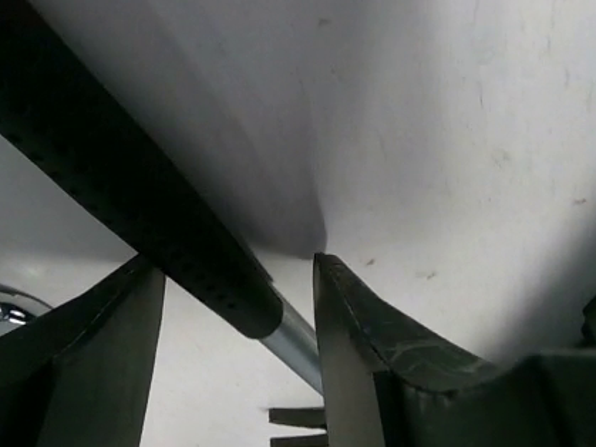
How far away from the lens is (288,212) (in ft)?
0.455

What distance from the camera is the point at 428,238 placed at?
15.3cm

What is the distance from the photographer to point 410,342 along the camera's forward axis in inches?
3.45

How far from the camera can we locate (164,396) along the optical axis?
0.225 meters

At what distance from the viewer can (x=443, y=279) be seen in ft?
0.562

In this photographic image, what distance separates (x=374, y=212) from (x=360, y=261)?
22mm

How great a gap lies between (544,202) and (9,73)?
125 millimetres

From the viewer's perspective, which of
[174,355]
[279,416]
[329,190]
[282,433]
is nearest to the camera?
[329,190]

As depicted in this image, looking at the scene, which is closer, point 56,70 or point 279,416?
point 56,70

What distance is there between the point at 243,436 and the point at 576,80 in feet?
0.728

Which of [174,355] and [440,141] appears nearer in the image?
[440,141]

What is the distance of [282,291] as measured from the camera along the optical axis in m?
0.168

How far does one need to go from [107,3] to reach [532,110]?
8.7cm

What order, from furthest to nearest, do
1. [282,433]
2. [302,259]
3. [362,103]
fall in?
[282,433]
[302,259]
[362,103]

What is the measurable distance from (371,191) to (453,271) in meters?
0.048

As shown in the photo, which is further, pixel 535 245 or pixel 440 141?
pixel 535 245

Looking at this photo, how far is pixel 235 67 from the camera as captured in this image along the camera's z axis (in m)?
0.103

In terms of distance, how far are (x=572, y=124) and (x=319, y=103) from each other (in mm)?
56

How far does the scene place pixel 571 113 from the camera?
121 millimetres

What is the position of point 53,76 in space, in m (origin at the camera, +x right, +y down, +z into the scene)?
(-0.042, -0.025, 0.092)

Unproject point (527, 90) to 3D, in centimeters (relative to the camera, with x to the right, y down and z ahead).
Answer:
(4.6, -2.7, 11.5)

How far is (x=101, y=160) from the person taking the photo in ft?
0.341

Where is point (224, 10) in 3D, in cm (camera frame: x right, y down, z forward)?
(-1.3, -3.6, 9.3)
